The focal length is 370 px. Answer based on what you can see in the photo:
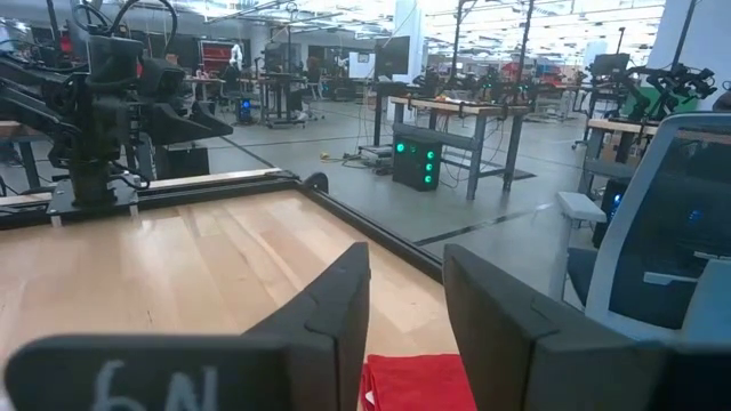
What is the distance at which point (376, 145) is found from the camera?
481.6 centimetres

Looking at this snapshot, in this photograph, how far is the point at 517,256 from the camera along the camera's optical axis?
2512 millimetres

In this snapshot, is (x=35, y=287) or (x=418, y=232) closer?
(x=35, y=287)

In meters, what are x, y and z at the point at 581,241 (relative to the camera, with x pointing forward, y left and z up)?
(2.840, -1.668, -0.291)

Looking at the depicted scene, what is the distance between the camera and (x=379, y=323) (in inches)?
15.80

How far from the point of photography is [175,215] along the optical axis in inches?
25.54

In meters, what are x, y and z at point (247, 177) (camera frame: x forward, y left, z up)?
(0.841, 0.272, 0.060)

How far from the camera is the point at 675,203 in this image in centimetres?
95.5

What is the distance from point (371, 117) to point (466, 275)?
214.26 inches

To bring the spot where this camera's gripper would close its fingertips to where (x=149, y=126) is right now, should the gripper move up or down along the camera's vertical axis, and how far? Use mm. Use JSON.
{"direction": "up", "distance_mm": 126}

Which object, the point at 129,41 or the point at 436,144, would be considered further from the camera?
the point at 436,144

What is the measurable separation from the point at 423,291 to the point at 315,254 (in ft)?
0.553

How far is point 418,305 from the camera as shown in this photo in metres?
0.438

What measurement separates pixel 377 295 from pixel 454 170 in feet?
13.115

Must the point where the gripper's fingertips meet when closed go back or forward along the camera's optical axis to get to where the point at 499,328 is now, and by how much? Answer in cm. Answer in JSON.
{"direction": "back", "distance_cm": 3.9}

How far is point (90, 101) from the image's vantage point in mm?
569

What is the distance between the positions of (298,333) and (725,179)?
1245mm

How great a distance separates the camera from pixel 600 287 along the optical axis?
1.086 meters

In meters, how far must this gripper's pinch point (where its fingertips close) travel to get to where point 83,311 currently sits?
0.428

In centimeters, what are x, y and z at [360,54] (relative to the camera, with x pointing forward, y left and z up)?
(490.3, 8.3, 199.3)

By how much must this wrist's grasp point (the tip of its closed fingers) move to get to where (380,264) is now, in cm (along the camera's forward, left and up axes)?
(42.1, -1.0, -6.8)

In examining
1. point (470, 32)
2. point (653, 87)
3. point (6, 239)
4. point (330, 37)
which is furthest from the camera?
point (330, 37)

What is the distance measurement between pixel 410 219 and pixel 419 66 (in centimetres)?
196.8

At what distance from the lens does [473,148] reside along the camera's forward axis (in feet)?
11.217

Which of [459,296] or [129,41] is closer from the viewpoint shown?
[459,296]

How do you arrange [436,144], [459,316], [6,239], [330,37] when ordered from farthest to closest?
[330,37]
[436,144]
[6,239]
[459,316]

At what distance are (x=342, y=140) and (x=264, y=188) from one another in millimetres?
4509
